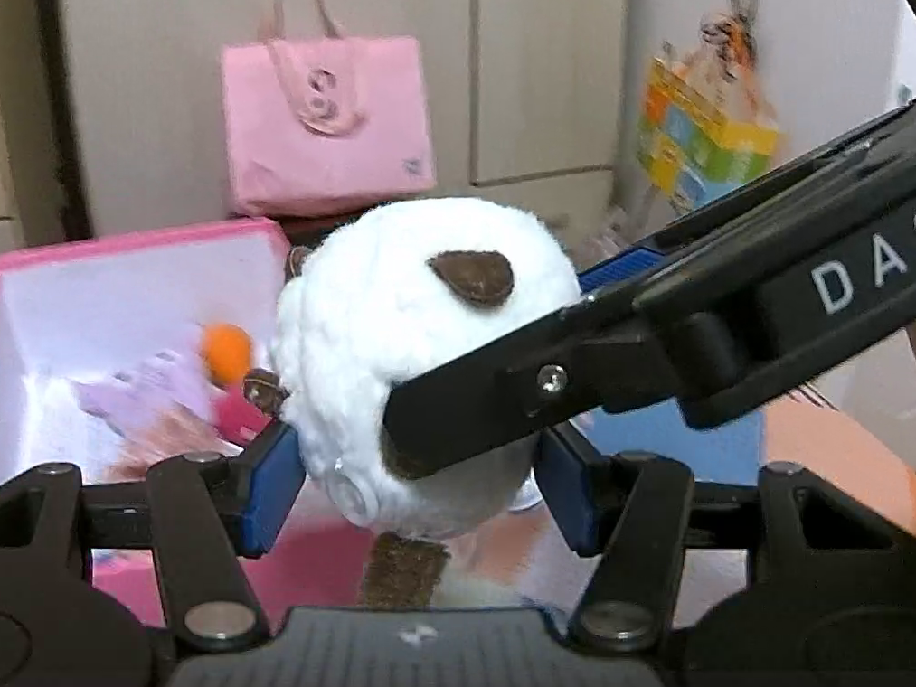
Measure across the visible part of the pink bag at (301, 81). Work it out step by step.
True span: about 30.8 cm
Edge pixels: (224, 89), (421, 69)
Span in pixels = sqrt((421 - 224)^2 + (89 - 69)^2) = 198 px
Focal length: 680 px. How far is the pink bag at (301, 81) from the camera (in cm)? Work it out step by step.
Depth = focal length * true span / span in pixels = 680 * 30.8 / 198 = 105.8 cm
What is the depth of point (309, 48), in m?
1.00
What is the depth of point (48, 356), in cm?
43.6
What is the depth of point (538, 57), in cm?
122.1
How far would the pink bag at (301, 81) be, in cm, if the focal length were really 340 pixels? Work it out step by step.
Depth = focal length * true span / span in pixels = 340 * 30.8 / 198 = 52.9 cm
